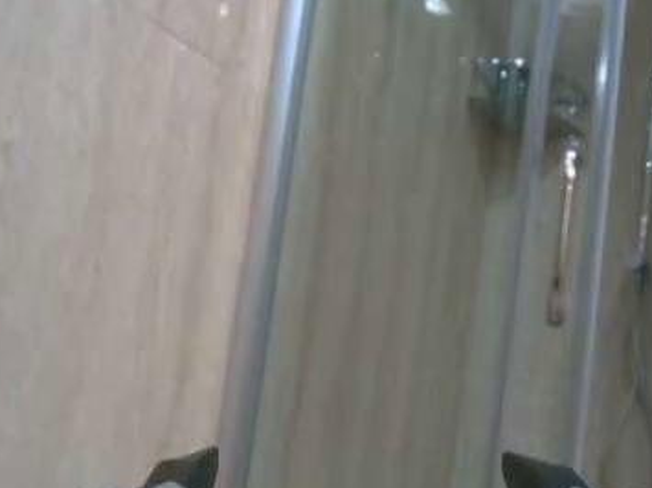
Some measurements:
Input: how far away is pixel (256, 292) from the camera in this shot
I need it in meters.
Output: 0.845
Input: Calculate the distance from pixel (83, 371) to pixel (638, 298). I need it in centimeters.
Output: 116.0
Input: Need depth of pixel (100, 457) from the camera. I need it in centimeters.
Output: 70.0
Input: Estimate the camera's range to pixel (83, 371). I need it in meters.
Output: 0.678
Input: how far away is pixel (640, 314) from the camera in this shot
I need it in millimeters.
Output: 1305
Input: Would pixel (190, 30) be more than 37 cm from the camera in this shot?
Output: Yes
